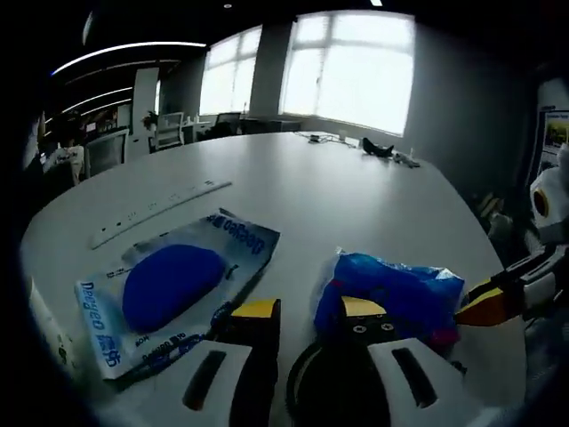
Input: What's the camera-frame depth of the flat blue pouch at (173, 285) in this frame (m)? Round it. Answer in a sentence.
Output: The z-distance from the camera to the flat blue pouch at (173, 285) is 0.12 m.
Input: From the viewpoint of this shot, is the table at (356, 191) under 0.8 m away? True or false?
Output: true
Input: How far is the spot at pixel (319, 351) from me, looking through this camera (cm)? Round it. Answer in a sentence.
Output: The distance from the camera to the spot at pixel (319, 351) is 11 cm.
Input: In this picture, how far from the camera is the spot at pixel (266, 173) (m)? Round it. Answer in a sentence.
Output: The estimated depth of the spot at pixel (266, 173) from the camera is 0.41 m.
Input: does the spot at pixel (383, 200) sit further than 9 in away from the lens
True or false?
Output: true
